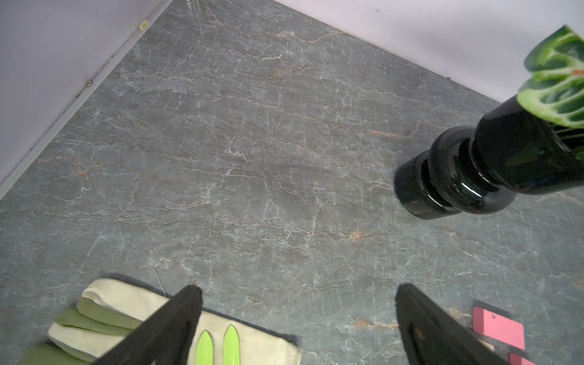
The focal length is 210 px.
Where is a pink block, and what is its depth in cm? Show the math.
Position in the image: (491, 325)
Edge pixels: (495, 338), (503, 316)
Size in pixels = sqrt((503 - 495)^2 + (338 - 316)^2) = 23 px
True size: about 2.9 cm
Distance = focal length * true size / size in pixels = 210 * 2.9 / 23 = 26.5 cm
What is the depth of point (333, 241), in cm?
27.8
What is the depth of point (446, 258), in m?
0.298
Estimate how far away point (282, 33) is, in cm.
38.2
